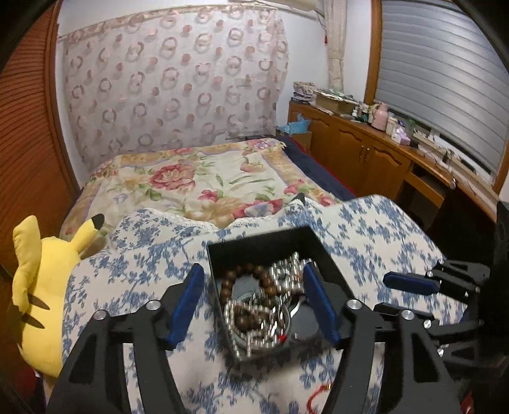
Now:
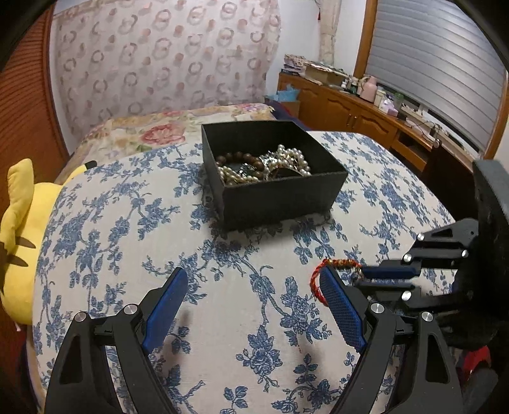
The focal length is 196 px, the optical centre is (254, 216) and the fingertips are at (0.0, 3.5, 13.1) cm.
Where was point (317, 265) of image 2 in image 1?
[318, 389]
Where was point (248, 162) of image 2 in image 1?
[259, 279]
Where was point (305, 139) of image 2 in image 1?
[322, 252]
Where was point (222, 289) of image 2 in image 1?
[236, 411]
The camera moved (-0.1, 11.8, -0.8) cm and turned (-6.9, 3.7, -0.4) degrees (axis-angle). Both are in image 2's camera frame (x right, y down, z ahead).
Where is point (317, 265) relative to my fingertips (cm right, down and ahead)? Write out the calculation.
Match in image 1: (318, 389)
Lens distortion: too large to triangulate
Depth ≈ 17.1 cm
Right of the camera ≈ 5.9 cm
Down from the camera ≈ 4.5 cm
Offset = (right, down, depth) − fingertips = (5.9, 4.5, 17.1) − (0.0, 3.5, 13.1) = (5.9, 1.0, 4.0) cm
Between the fingers? no
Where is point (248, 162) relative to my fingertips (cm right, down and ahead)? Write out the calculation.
Match in image 1: (259, 279)
Lens distortion: small
With the camera's turn undone = (259, 279) rotated by (6.9, -3.7, 0.4) degrees = (246, 254)
Disparity in y = 254 − 162 = 92 px
Pixels from centre = 254 − 216 = 38 px
Depth = (focal length × move down − pixels from centre × move ahead) / disparity = (196 × 11.8 − 38 × (-0.8)) / 92 = (2312.8 − (-30.4)) / 92 = 2343.2 / 92 = 25.5 cm
Right of the camera ≈ -0.8 cm
Down from the camera ≈ -7.3 cm
Offset = (right, down, depth) − fingertips = (-0.8, -7.3, 25.5) − (0.0, 3.5, 13.1) = (-0.8, -10.8, 12.4) cm
Between the fingers? no
